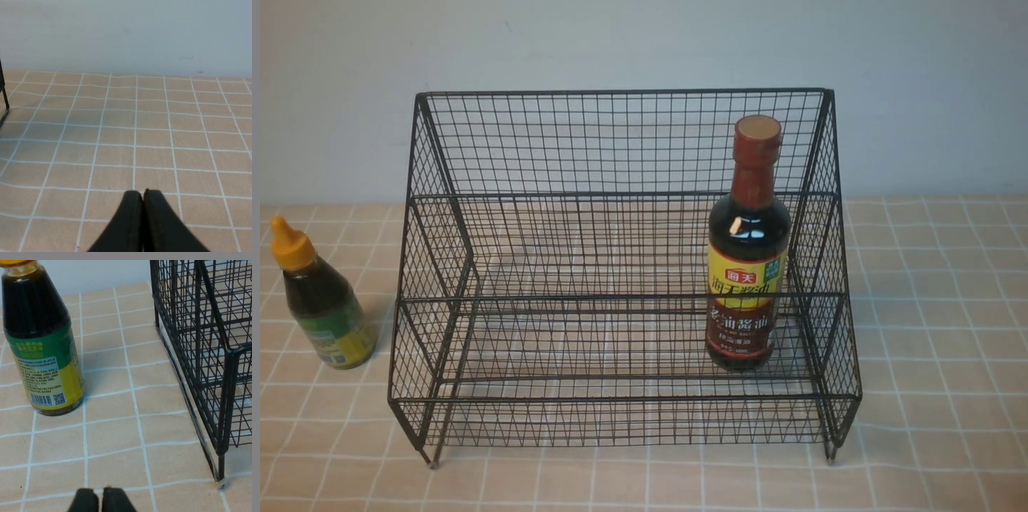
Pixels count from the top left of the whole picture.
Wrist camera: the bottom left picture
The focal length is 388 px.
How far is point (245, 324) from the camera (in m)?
0.429
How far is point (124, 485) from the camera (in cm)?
29.5
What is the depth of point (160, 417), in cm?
34.4
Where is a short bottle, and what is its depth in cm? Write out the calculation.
Location: (43, 355)
Endpoints: (7, 342), (71, 328)
Size in pixels = sqrt((71 - 7)^2 + (342 - 328)^2) = 66 px
Real size: about 5.2 cm
Distance from the camera = focal length * real size / size in pixels = 388 * 5.2 / 66 = 30.6 cm
